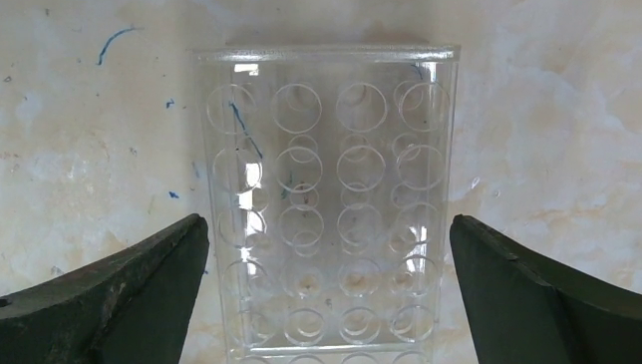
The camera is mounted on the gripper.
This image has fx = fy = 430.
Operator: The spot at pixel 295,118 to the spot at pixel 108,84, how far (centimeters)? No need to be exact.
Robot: 7 cm.
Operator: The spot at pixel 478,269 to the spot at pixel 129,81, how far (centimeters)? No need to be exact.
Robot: 13 cm.
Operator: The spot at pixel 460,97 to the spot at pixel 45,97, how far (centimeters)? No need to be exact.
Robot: 15 cm.
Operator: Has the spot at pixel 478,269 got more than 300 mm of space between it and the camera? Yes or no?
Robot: No.
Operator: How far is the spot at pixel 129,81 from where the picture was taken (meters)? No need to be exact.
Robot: 0.16 m.
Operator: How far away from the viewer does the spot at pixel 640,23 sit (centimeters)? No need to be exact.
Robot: 15 cm.
